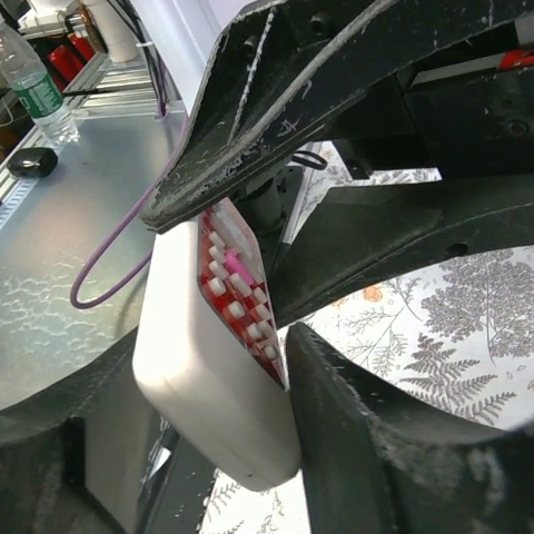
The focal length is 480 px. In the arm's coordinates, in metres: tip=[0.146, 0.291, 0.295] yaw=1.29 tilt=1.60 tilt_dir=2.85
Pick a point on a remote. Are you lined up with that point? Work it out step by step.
Remote: at (210, 378)
Going straight down, the gripper lands at: (221, 331)
Error right in the picture: about 0.007 m, ignoring height (the point only appears left of the landing spot because of the viewpoint)
Error up in the picture: about -0.033 m
Picture right, in the arm's axes = (cos(yaw), sin(yaw)) = (cos(1.29), sin(1.29)) = (0.277, 0.961)
Picture up, in the arm's axes = (-sin(yaw), cos(yaw)) = (-0.961, 0.277)
Move = error right * picture right + error up * picture up = 0.007 * (0.277, 0.961) + (-0.033) * (-0.961, 0.277) = (0.034, -0.002) m
New position = tip + move = (0.146, 0.291) + (0.034, -0.002) = (0.180, 0.289) m
Length of the move = sqrt(0.034^2 + (-0.002)^2) = 0.034 m
Lined up (within 0.02 m)? 0.034 >= 0.02, so no
